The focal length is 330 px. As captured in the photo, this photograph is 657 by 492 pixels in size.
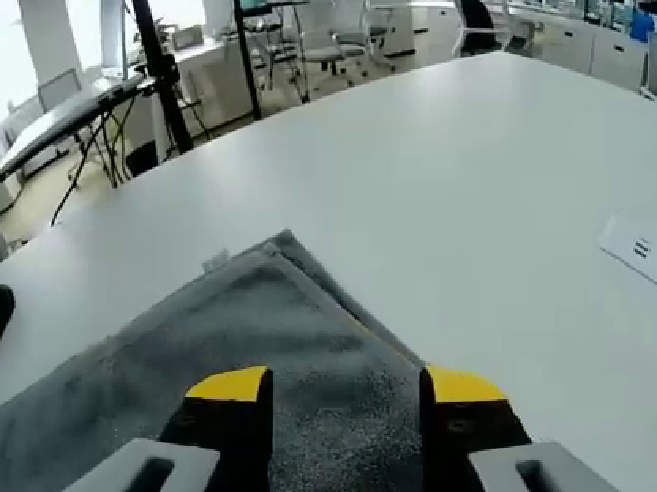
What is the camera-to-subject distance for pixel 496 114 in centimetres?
39.1

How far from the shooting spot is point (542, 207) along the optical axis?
24.4cm

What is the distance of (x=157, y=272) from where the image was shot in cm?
25.7

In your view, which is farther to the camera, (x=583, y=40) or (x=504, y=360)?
(x=583, y=40)

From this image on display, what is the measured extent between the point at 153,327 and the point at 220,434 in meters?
0.17

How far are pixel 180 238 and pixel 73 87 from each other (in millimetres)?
3323

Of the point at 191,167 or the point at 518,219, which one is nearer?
the point at 518,219

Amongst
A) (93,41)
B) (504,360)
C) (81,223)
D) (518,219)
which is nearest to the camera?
(504,360)

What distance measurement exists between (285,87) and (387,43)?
4.674ft

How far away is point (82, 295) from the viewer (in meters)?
0.25

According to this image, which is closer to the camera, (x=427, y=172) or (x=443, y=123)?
(x=427, y=172)

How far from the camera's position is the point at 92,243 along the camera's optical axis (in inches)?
12.00

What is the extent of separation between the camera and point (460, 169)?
11.89 inches

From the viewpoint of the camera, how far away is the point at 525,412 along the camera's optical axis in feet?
0.45

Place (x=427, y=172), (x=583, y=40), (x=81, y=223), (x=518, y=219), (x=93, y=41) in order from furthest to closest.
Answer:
(x=93, y=41)
(x=583, y=40)
(x=81, y=223)
(x=427, y=172)
(x=518, y=219)

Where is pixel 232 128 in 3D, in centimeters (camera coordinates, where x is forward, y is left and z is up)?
(258.1, 80.6, 97.4)

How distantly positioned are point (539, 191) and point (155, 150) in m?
1.96

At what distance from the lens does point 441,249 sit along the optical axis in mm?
230

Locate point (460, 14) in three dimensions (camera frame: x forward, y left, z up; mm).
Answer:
(1638, -848, 1479)

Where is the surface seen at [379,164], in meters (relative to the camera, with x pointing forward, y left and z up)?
(0.328, -0.052, 0.082)

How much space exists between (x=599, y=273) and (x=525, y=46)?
273.4cm

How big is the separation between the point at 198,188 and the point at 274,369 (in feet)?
0.81

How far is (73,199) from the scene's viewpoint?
213.6 cm
